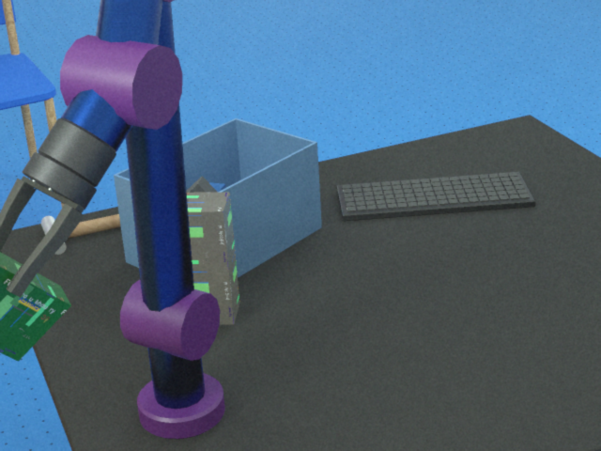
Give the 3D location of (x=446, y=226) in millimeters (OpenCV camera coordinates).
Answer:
(264, 3, 2089)

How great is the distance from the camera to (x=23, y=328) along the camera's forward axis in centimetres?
127.3

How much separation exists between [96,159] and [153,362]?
41.2 centimetres

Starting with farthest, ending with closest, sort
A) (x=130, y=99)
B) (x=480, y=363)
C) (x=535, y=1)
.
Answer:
1. (x=535, y=1)
2. (x=480, y=363)
3. (x=130, y=99)

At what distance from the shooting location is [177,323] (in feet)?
4.92

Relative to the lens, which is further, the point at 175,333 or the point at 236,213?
the point at 236,213

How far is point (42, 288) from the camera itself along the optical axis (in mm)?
1258

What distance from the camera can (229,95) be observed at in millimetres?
4571

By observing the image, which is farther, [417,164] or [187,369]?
[417,164]

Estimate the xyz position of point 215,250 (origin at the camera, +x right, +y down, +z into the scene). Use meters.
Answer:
(-0.131, 0.038, 1.774)

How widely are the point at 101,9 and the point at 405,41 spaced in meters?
3.83

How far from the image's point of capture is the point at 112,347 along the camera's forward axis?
1.80 meters

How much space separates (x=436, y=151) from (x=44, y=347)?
0.95 meters

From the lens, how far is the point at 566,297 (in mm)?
1854

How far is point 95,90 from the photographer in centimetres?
124.7

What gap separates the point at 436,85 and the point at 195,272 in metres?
2.90

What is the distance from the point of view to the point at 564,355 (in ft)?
5.61
